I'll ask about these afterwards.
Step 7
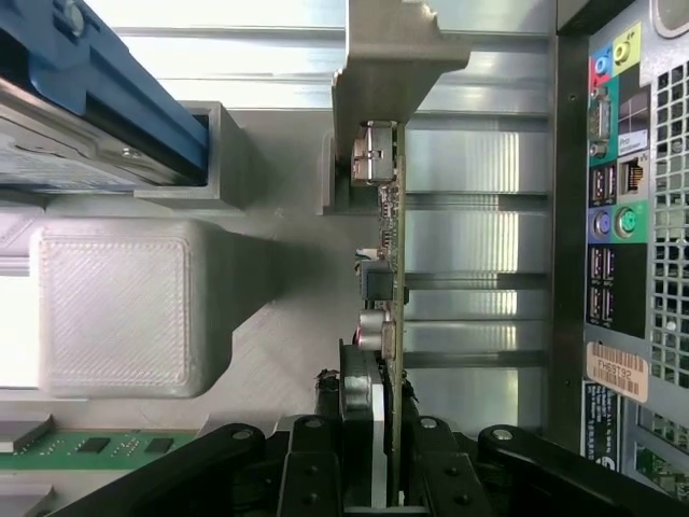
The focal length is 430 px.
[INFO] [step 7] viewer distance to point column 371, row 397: 11.6 centimeters.
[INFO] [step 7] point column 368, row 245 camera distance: 20.6 centimeters.
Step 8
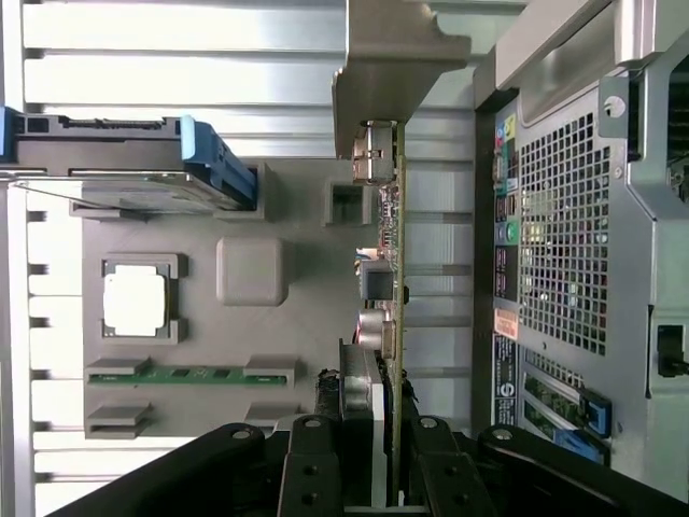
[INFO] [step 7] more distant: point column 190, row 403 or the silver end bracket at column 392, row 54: Point column 190, row 403.
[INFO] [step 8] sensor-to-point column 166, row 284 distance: 30.1 centimeters.
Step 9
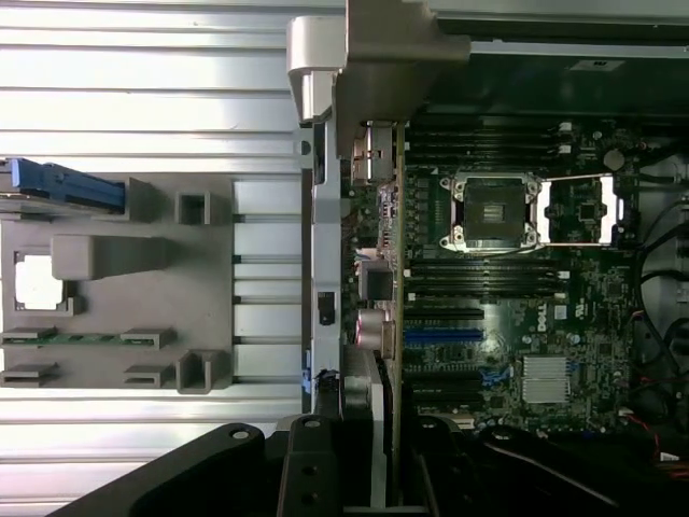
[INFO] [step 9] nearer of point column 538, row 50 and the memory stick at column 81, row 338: Point column 538, row 50.
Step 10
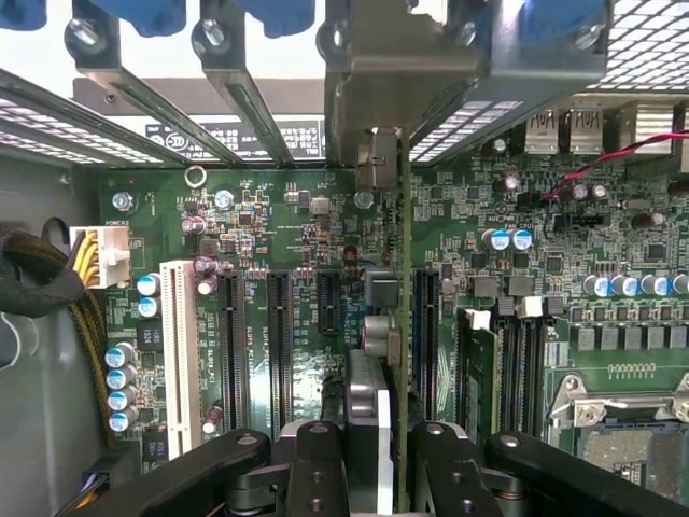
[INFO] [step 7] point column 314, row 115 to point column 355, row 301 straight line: 9.2 centimeters.
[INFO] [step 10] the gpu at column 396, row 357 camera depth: 12.1 centimeters.
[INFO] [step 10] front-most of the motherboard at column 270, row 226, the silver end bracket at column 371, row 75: The silver end bracket.
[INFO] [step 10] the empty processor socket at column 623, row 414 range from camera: 18.9 centimeters.
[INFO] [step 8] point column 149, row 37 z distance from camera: 31.4 centimeters.
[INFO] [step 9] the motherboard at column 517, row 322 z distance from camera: 40.5 centimeters.
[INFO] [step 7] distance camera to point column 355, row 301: 20.6 centimeters.
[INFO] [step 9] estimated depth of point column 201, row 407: 41.9 centimeters.
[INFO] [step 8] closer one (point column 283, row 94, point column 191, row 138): Point column 191, row 138.
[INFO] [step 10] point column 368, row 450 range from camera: 10.9 centimeters.
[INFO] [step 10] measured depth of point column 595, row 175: 18.0 centimeters.
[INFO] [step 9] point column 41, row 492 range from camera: 41.8 centimeters.
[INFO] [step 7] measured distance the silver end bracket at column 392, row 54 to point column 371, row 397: 8.4 centimeters.
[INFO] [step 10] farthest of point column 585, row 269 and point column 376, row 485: Point column 585, row 269.
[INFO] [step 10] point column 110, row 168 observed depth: 17.1 centimeters.
